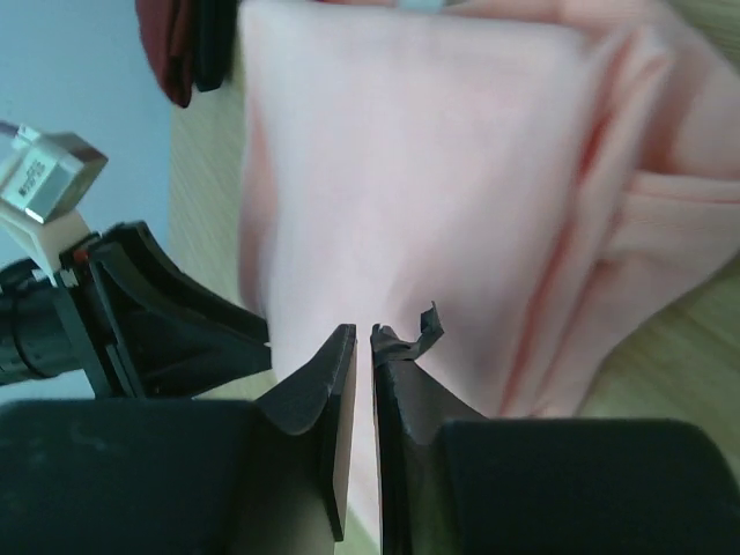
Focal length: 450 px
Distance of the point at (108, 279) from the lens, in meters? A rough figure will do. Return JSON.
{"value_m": 0.24}

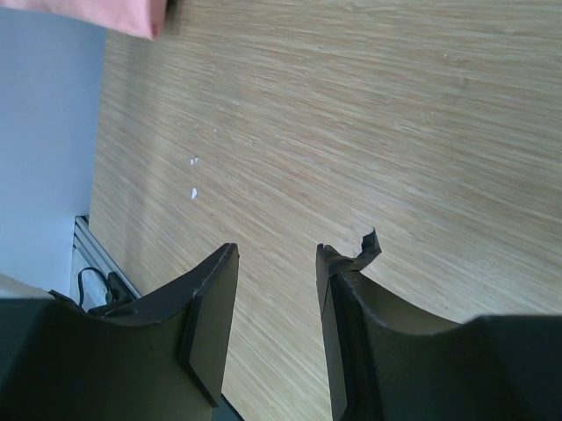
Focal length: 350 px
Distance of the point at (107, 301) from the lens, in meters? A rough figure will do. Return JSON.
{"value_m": 0.64}

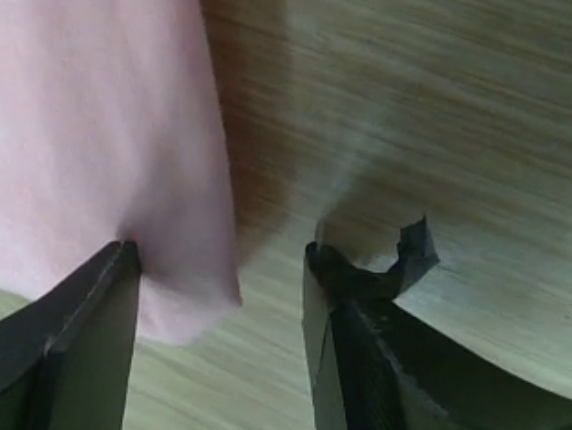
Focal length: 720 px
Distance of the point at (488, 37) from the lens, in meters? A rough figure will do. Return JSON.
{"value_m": 0.11}

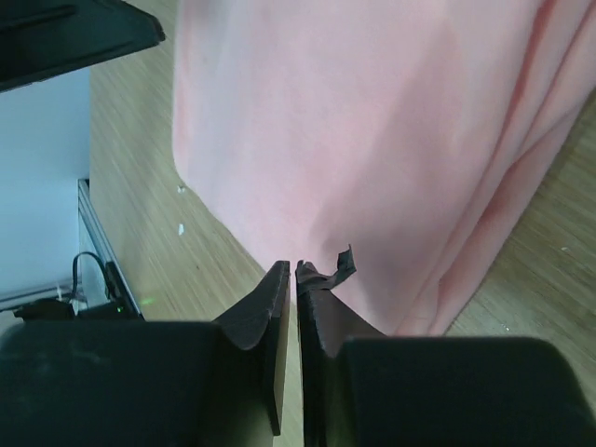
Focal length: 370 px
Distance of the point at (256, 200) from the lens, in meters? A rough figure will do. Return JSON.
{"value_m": 0.21}

